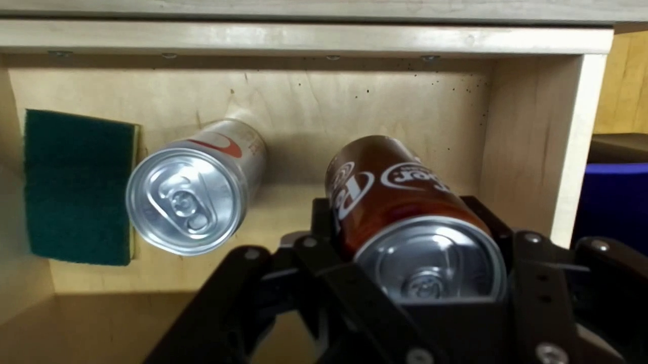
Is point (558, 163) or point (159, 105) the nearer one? point (558, 163)
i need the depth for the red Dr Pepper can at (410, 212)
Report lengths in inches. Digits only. 4.8
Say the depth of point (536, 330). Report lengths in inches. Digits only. 3.0
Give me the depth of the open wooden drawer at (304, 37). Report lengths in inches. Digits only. 6.8
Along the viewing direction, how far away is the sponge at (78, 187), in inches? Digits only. 10.7
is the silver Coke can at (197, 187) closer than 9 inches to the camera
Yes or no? yes
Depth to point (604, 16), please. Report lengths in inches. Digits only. 6.8
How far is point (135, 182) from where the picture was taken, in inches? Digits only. 7.0
